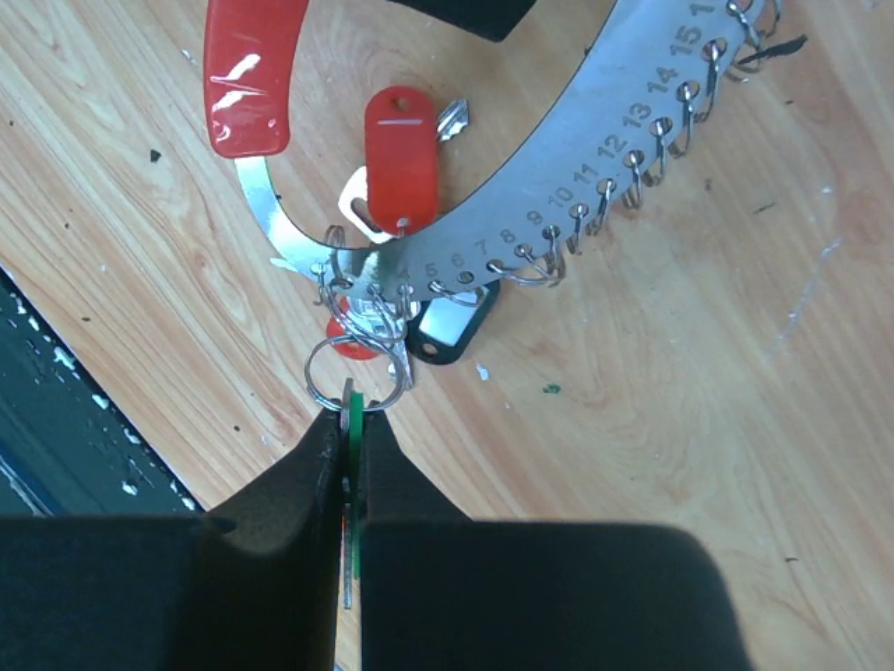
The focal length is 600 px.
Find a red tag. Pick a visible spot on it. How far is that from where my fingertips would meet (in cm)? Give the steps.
Where the fingertips would meet: pixel (355, 411), depth ~ 14.9 cm
Red tag: pixel (400, 112), depth ~ 17.8 cm
Ahead = object depth - fingertip depth = 17.8 - 14.9 = 2.9 cm
Right of the fingertips ~ 1.2 cm
Down from the fingertips ~ -8.5 cm
Total distance = sqrt(ahead**2 + right**2 + down**2) = sqrt(2.9**2 + 1.2**2 + (-8.5)**2) = 9.1 cm
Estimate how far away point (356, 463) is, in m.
0.10
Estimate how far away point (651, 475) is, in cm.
22.1
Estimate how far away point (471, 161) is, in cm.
19.5
